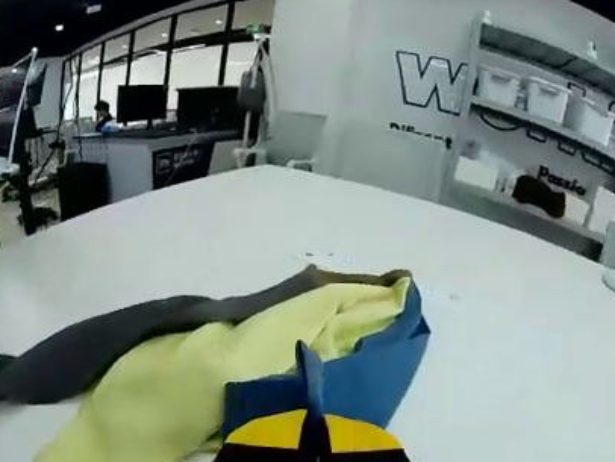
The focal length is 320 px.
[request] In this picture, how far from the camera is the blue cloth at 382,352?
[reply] It's 0.267 m away.
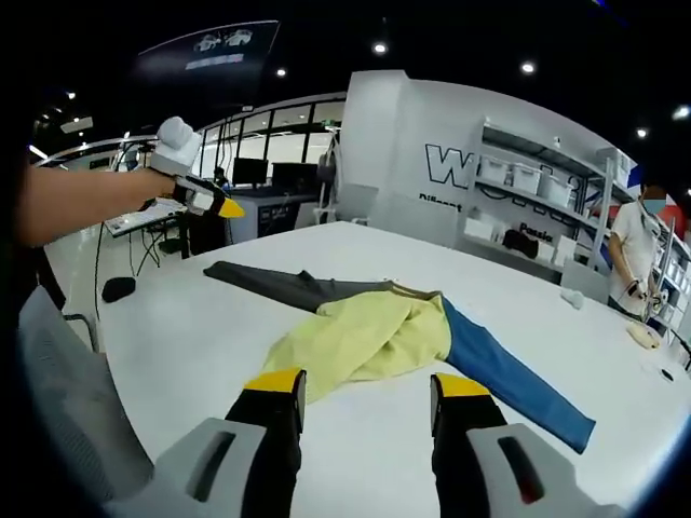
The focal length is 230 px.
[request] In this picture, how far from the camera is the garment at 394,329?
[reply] It's 0.331 m away.
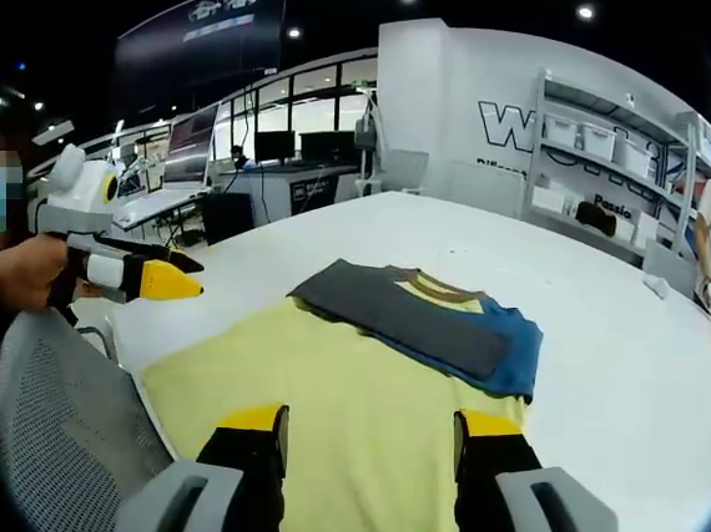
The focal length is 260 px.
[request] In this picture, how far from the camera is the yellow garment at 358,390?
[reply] It's 0.231 m away.
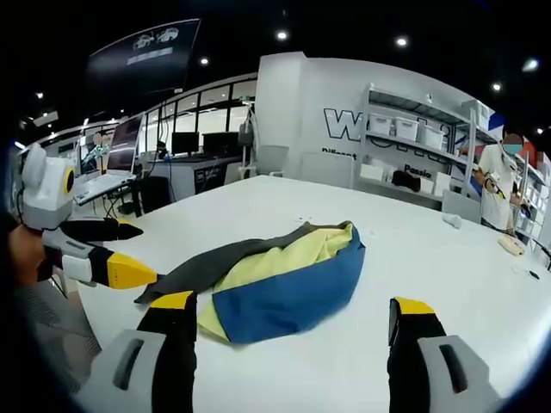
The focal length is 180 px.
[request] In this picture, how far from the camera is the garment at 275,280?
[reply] It's 0.265 m away.
